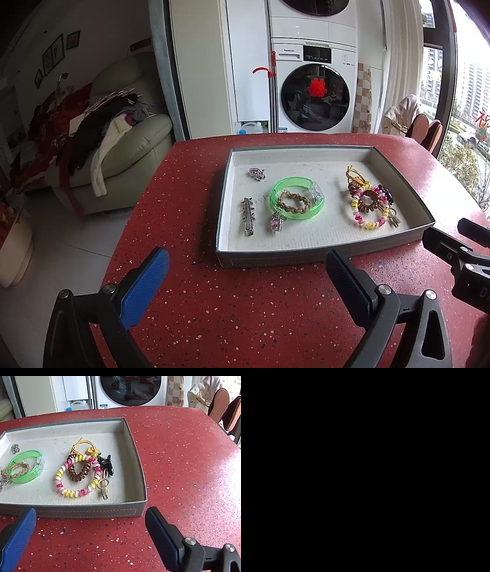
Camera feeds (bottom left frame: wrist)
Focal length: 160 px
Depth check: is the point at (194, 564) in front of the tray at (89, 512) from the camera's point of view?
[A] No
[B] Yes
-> B
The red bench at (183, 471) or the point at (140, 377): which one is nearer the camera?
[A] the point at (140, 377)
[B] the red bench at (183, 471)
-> B
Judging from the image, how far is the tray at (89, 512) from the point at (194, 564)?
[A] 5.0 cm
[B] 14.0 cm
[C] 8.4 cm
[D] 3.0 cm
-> B
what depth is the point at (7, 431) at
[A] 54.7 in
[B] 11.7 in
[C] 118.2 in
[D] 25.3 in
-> B
